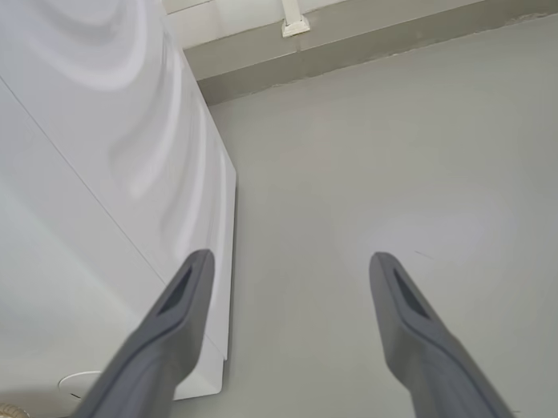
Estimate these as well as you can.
What distance is there between the spot at (98, 84) and the spot at (231, 85) (m)? Answer in a sentence.
The real-world distance between the spot at (98, 84) and the spot at (231, 85) is approximately 0.636 m.
What is the range offset of the spot at (313, 37) behind the spot at (252, 301) (m)? Answer in a sentence.
The additional distance from the camera to the spot at (313, 37), beyond the spot at (252, 301), is 0.379 m.
Depth to the spot at (98, 84), please. [m] Answer in a sentence.
The camera sees the spot at (98, 84) at a depth of 0.338 m.
Now find how far the spot at (119, 318) is from the spot at (313, 37). [m] Answer in a sentence.
The spot at (119, 318) lies at a distance from the spot at (313, 37) of about 0.815 m.
Which has the lower depth value, the spot at (276, 238) or the spot at (119, 318)? Answer in a sentence.
Depth-wise, of the spot at (276, 238) and the spot at (119, 318), the nearer is the spot at (119, 318).
Depth of the spot at (231, 85) from the viewer (m)? Tell me briefly.
The spot at (231, 85) is at a depth of 0.943 m.
